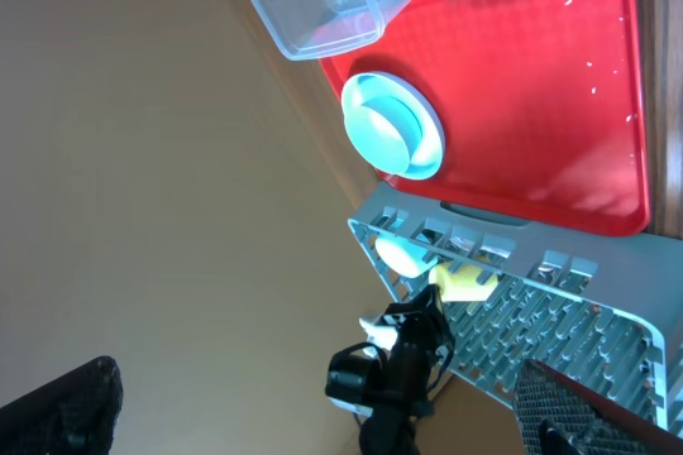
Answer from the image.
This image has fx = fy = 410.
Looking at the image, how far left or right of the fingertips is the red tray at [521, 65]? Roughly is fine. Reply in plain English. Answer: Lining my fingers up with the red tray takes a sideways move of 20 centimetres to the right.
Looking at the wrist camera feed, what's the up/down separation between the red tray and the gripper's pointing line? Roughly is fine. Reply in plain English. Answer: Looking through the wrist camera, the vertical separation between the gripper's forward line and the red tray is 5 centimetres up.
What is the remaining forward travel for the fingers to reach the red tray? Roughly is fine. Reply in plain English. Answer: Projected onto the approach axis, the distance from the fingertips to the red tray comes to 36 centimetres.
